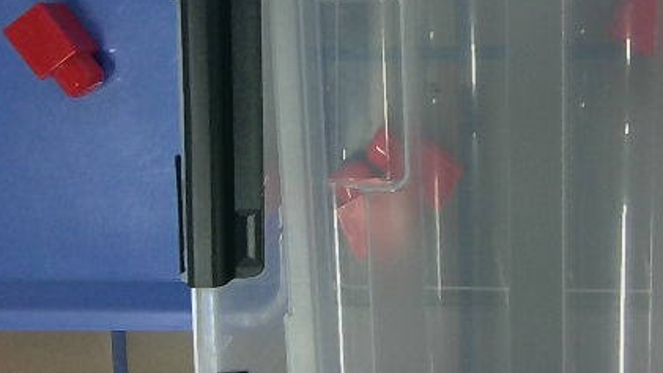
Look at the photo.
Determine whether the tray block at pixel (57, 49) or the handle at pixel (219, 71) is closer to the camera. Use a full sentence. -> Between the tray block at pixel (57, 49) and the handle at pixel (219, 71), the one more in the foreground is the handle.
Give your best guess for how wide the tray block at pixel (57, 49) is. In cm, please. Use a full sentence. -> The breadth of the tray block at pixel (57, 49) is about 4.1 centimeters.
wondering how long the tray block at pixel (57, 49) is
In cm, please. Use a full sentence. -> The longest side of the tray block at pixel (57, 49) is approximately 6.0 centimeters.
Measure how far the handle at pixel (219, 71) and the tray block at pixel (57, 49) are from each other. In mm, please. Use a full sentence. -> The vector from the handle at pixel (219, 71) to the tray block at pixel (57, 49) has a length of 198 millimeters.
